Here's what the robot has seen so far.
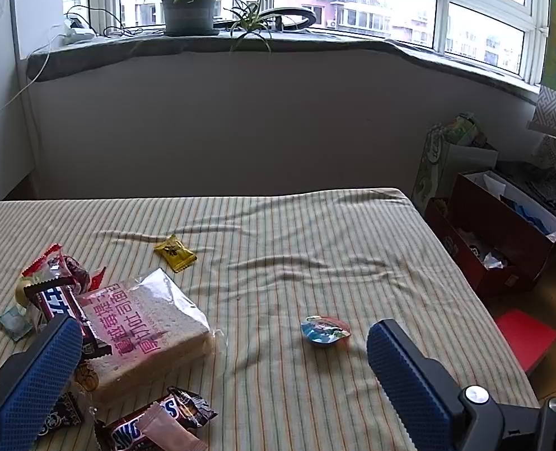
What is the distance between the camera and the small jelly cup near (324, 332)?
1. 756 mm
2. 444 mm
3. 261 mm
3
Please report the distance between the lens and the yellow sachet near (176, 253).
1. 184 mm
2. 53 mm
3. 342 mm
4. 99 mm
3
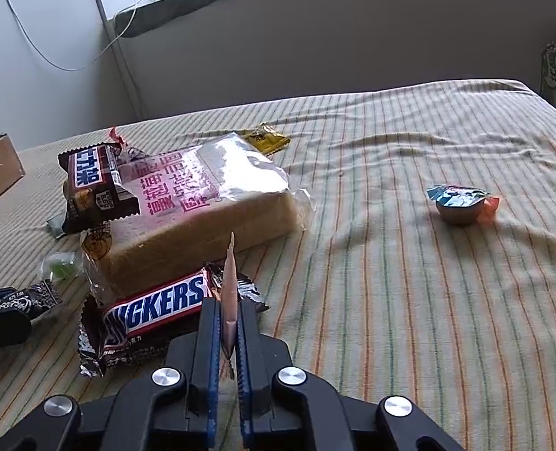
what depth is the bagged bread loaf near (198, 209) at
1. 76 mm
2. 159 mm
2
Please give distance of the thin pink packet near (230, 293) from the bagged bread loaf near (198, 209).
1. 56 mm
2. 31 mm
1
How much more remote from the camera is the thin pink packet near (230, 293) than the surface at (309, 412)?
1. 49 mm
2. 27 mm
1
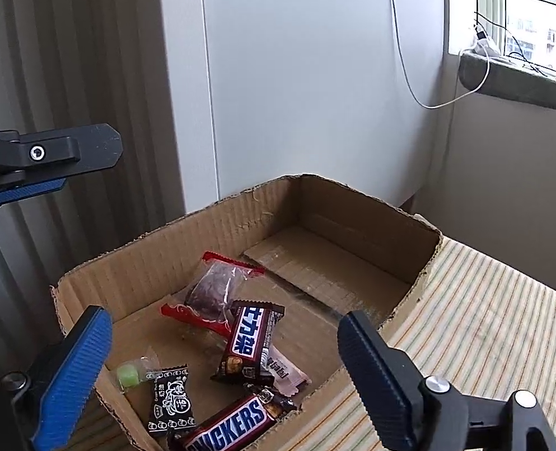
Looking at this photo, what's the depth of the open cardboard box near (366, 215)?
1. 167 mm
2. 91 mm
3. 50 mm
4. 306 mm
4
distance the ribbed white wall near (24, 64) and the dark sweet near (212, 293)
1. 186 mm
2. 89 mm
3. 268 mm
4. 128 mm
3
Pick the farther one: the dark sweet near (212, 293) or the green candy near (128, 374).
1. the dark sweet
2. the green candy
1
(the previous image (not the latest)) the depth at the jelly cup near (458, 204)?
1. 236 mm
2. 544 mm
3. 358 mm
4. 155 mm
4
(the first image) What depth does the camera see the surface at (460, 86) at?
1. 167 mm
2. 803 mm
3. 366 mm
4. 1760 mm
2
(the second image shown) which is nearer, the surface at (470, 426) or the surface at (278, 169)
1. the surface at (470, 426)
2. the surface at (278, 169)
1
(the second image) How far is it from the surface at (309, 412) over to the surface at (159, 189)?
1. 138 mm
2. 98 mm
1
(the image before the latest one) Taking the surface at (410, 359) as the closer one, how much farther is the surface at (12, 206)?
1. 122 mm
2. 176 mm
2
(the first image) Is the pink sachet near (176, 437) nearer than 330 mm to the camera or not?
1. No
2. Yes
2
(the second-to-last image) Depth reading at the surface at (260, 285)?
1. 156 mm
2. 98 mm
1
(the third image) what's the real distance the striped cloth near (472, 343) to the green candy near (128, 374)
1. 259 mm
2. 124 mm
1
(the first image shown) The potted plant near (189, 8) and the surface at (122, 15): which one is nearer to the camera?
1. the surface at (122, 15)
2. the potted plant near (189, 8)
2
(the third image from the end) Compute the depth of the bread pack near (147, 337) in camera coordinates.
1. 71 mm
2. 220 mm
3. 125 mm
2
